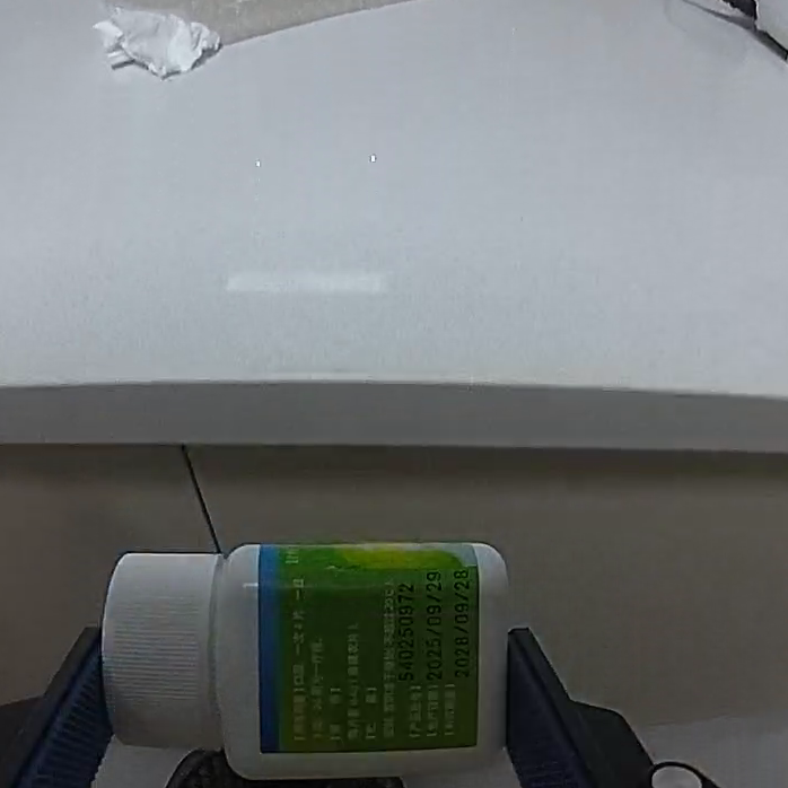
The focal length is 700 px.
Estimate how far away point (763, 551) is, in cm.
35.7
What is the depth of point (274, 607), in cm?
10.3
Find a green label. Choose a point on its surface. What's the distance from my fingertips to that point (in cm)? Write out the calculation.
Where the fingertips would meet: at (319, 661), depth ≈ 12.9 cm
Green label: at (367, 632), depth ≈ 10.2 cm
Forward = object depth − fingertip depth = 10.2 − 12.9 = -2.7 cm
Right of the fingertips ≈ 0.7 cm
Down from the fingertips ≈ -1.2 cm
Distance = √(forward² + right² + down²) = √((-2.7)² + 0.7² + (-1.2)²) = 3.0 cm
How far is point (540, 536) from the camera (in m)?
0.35
